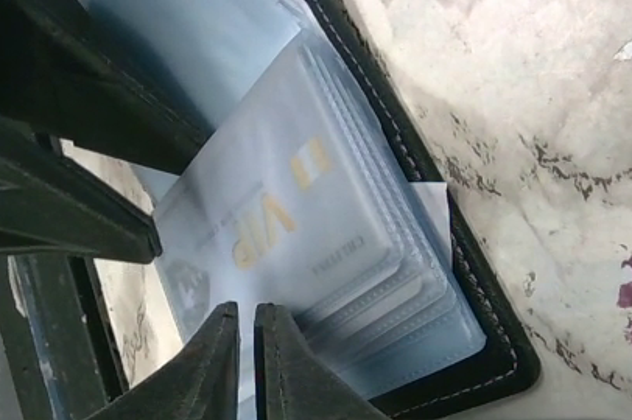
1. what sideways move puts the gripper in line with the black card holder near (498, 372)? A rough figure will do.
0.05 m to the right
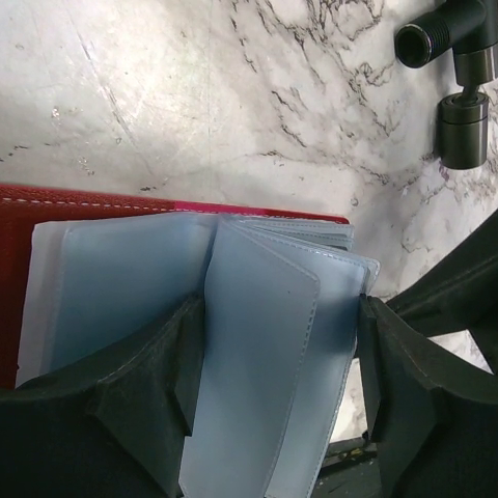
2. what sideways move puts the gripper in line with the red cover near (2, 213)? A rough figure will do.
0.07 m to the left
